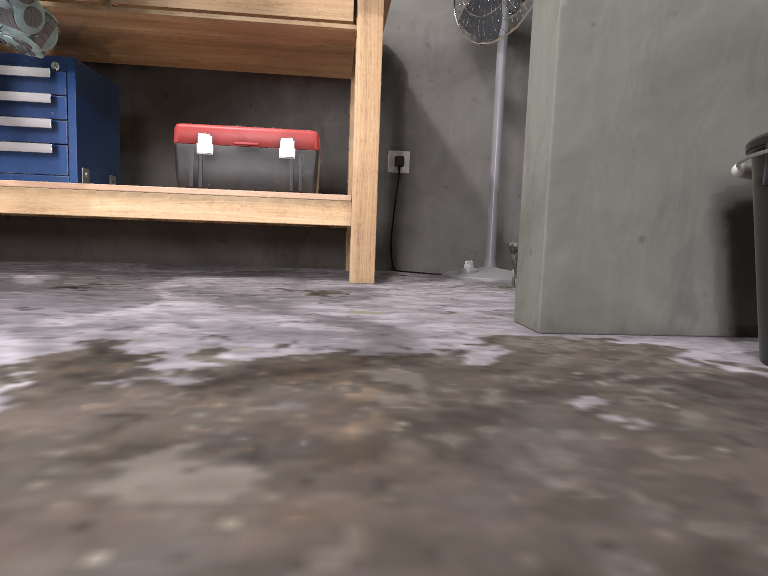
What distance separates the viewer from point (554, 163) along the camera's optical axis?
0.755 metres

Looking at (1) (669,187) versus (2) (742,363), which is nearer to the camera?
(2) (742,363)

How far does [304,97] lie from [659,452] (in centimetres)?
187.9

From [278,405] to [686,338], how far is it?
0.653m

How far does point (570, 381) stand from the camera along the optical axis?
52.1cm

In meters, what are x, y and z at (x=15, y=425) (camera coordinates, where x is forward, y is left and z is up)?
(0.357, 0.250, -0.093)

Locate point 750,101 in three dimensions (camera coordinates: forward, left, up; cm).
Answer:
(77.4, -53.9, 27.4)

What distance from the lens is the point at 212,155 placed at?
1.460m

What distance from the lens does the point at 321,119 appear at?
78.11 inches

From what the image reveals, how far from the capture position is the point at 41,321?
0.737 m

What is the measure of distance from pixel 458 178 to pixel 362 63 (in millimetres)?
747

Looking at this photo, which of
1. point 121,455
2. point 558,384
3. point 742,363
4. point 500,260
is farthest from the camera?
point 500,260

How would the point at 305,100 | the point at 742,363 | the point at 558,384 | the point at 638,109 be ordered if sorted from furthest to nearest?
the point at 305,100, the point at 638,109, the point at 742,363, the point at 558,384

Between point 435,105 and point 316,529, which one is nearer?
point 316,529

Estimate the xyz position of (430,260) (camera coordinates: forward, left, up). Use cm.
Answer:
(207.9, -18.4, 10.9)

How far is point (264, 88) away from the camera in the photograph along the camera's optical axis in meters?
1.953

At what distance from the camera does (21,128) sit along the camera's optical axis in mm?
1427

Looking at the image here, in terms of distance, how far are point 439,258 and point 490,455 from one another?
176.7 cm

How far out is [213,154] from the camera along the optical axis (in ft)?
4.775

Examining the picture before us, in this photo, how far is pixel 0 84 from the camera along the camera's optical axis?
1.411 m

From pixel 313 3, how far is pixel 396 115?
0.657m

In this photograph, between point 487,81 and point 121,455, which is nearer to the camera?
point 121,455

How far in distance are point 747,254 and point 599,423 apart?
574mm
